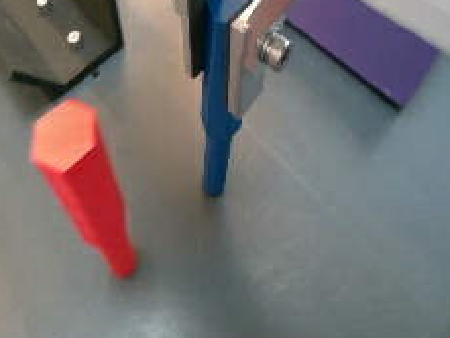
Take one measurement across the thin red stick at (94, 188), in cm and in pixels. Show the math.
Physical span ~ 2.3 cm
Edge pixels: (57, 199), (117, 182)
Apparent span = sqrt((117 - 57)**2 + (199 - 182)**2) = 62 px
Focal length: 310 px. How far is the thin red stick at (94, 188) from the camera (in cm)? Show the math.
Distance = focal length * physical span / apparent span = 310 * 2.3 / 62 = 11.5 cm
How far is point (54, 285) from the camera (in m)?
0.176
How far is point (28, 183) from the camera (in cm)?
20.4
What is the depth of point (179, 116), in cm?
23.1
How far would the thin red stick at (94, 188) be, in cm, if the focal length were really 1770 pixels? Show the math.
Distance = focal length * physical span / apparent span = 1770 * 2.3 / 62 = 65.7 cm
